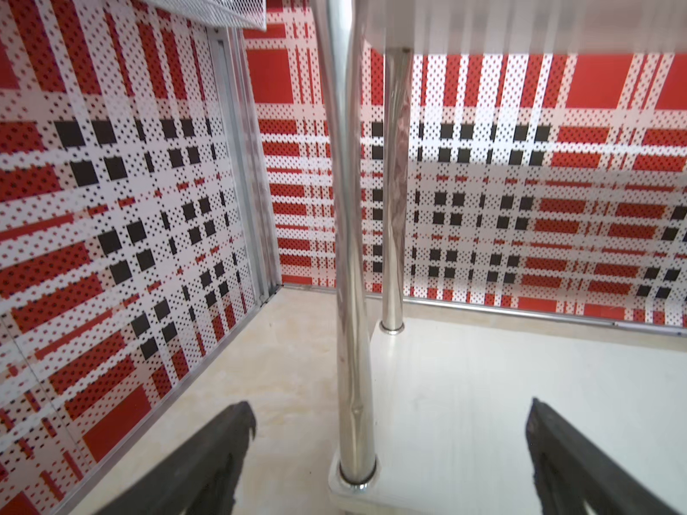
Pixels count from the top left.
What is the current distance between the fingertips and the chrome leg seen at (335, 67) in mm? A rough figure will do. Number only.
120
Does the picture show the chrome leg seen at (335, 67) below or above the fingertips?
above
